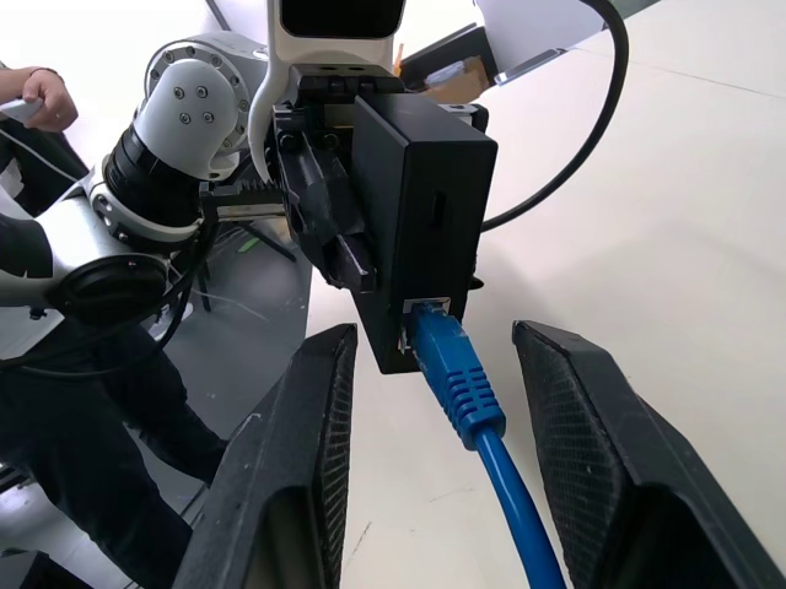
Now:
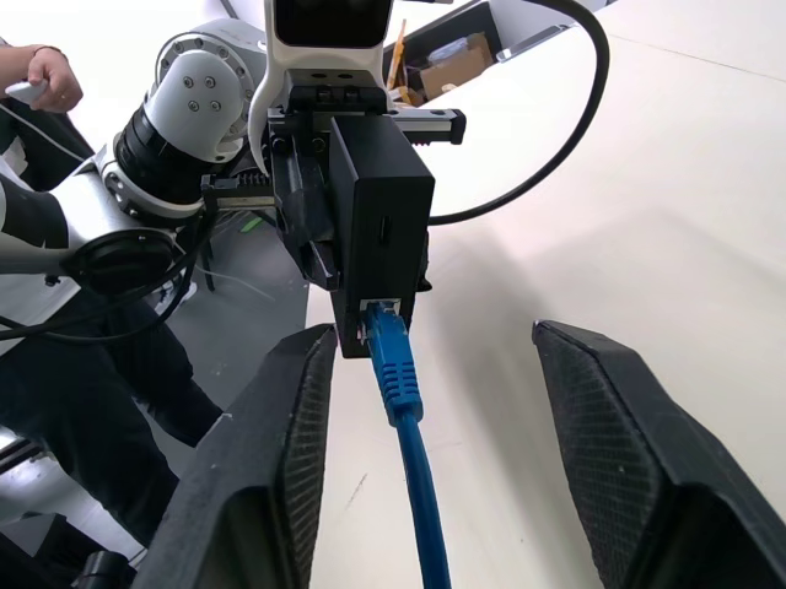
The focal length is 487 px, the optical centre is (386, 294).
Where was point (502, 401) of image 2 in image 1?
[519, 438]
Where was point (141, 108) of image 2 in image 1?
[131, 126]
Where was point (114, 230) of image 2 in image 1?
[103, 255]
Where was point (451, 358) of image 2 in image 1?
hidden
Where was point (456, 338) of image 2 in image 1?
hidden
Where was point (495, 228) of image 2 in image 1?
[503, 250]
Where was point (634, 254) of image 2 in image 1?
[655, 277]
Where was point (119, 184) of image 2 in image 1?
[108, 207]
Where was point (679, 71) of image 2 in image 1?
[688, 89]
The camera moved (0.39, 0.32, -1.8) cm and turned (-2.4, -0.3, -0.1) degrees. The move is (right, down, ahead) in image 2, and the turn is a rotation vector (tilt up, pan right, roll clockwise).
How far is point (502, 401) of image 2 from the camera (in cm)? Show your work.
Match in image 1: (519, 438)
Lens distortion: small
Corrected for the turn = (519, 438) rotated by (2.4, 0.3, 0.1) degrees = (520, 416)
Parallax in x = 520 - 502 = 18 px
Pixels from centre = 520 - 386 = 134 px
Depth = (focal length · move right - pixels from centre · move ahead) / parallax = (487 · 0.39 - 134 · (-1.8)) / 18 = (189.93 - (-241.2)) / 18 = 431.13 / 18 = 24.0 cm
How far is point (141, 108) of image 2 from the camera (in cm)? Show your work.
Match in image 1: (131, 126)
Lens distortion: small
Corrected for the turn = (131, 126) rotated by (2.4, 0.3, 0.1) degrees = (131, 103)
Parallax in x = 131 - 141 = -10 px
Pixels from centre = 131 - 386 = -255 px
Depth = (focal length · move right - pixels from centre · move ahead) / parallax = (487 · 0.39 - (-255) · (-1.8)) / (-10) = (189.93 - 459) / (-10) = -269.07 / (-10) = 26.9 cm
